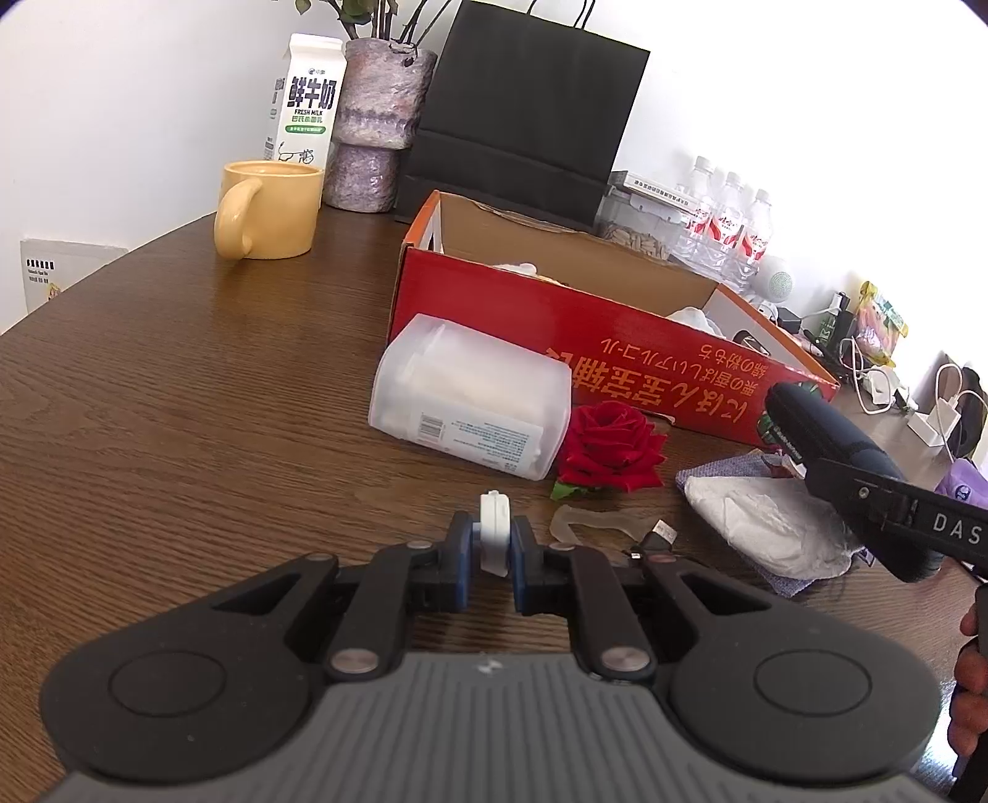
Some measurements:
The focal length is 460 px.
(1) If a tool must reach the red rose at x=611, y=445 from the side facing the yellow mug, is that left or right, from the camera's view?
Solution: Left.
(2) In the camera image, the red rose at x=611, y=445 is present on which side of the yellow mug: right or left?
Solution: Right.
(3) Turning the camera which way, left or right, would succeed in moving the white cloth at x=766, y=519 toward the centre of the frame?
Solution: Right.
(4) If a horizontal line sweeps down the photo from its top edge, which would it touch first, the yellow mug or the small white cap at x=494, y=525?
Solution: The yellow mug.
